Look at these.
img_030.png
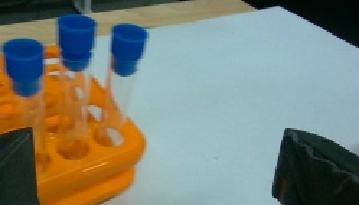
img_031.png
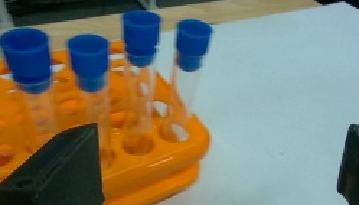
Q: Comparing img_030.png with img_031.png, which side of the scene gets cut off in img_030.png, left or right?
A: left
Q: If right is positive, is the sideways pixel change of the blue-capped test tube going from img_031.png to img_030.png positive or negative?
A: negative
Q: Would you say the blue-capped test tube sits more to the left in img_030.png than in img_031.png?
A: yes
